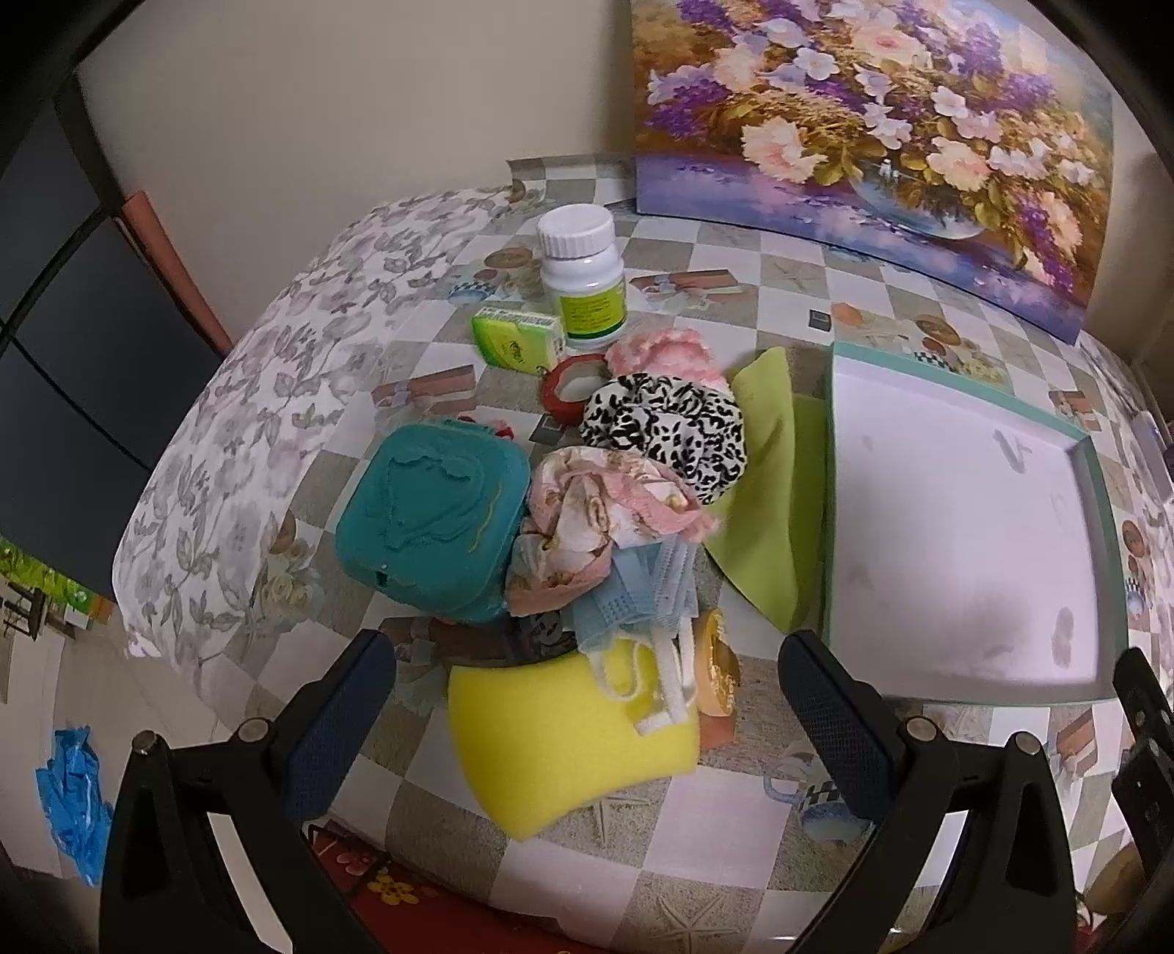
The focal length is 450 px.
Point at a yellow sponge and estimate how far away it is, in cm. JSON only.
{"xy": [544, 743], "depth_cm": 14.5}
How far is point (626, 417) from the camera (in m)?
0.208
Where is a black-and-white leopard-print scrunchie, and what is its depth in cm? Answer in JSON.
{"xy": [687, 425], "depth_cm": 20.6}
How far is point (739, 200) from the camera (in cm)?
36.9
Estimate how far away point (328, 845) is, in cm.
16.2
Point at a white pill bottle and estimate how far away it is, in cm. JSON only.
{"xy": [577, 236], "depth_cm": 23.8}
